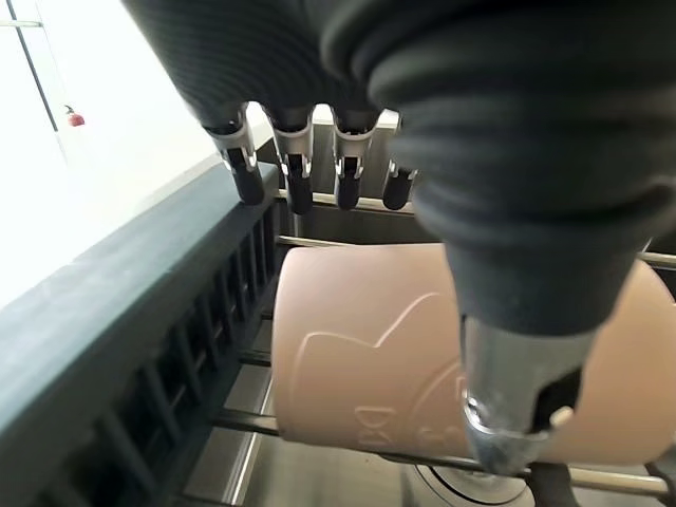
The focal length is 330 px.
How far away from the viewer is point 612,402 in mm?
79

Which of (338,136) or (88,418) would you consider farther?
(338,136)

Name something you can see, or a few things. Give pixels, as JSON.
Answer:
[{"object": "cup", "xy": [391, 350]}]

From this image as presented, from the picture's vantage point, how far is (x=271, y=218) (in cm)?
17.7

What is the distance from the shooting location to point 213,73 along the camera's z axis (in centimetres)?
7.4

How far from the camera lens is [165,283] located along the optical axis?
0.08 meters

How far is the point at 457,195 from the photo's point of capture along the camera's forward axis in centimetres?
4.8

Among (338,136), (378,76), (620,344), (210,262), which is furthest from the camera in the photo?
(338,136)

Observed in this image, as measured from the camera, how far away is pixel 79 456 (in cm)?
6.1

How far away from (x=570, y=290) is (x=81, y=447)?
86 millimetres

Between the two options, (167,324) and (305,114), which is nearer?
(167,324)

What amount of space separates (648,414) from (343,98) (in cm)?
10.6

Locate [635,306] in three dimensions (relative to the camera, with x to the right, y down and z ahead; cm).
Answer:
(7.1, 0.8, 8.1)

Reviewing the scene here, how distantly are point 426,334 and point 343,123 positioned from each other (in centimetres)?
8.3

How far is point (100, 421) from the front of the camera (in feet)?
0.21

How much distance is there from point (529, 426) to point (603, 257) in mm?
39

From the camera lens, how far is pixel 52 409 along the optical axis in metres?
0.06

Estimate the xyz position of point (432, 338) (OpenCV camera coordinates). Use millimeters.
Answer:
(24, 18, 93)
